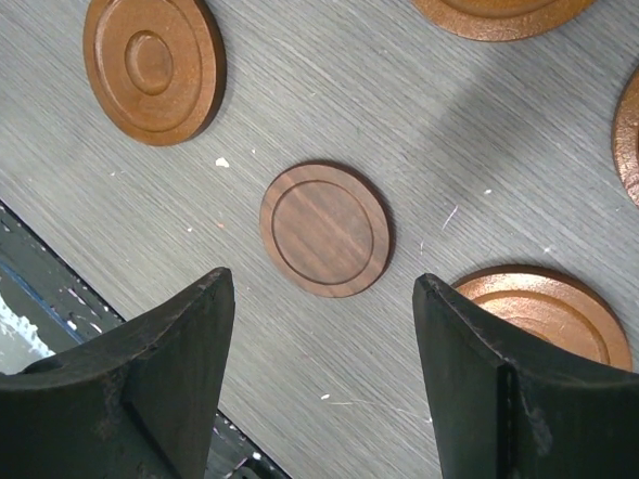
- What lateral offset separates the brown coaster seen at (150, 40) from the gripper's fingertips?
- left: 11.3cm
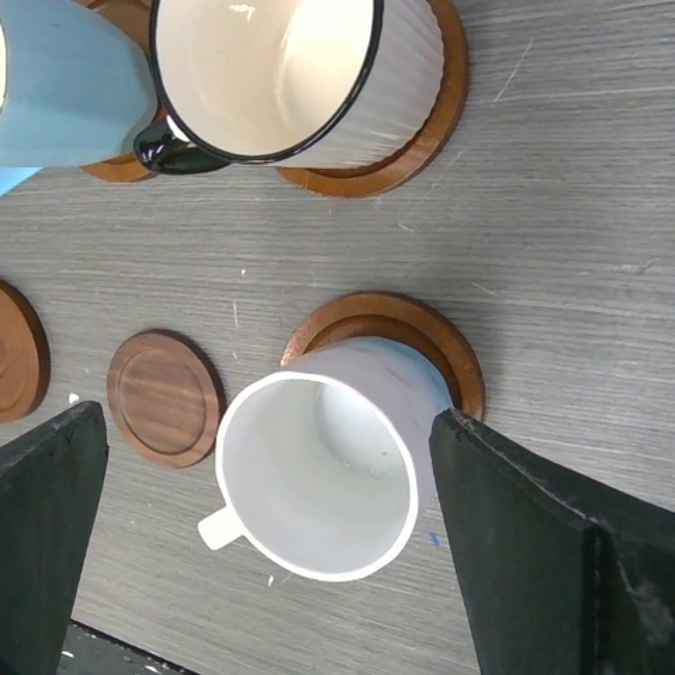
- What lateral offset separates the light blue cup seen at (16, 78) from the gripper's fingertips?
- left: 10.1cm
